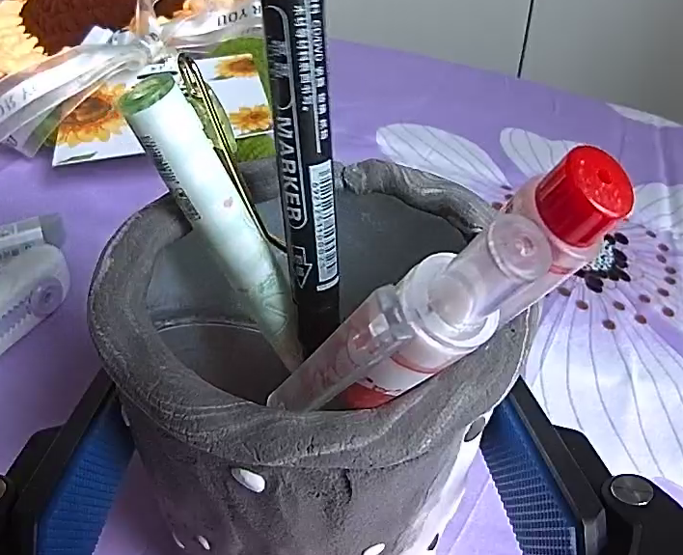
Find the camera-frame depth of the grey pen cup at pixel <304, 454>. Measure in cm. 7.0 cm.
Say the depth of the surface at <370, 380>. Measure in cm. Close to 7.9 cm.
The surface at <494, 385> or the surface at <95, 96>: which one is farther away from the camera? The surface at <95, 96>, I'd say.
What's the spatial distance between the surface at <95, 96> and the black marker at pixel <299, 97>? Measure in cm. About 24.8 cm apart.
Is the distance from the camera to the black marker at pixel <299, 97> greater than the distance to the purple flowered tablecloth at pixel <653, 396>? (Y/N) N
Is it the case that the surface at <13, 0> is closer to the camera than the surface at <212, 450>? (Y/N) N
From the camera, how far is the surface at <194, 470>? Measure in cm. It's 7.7 cm away.
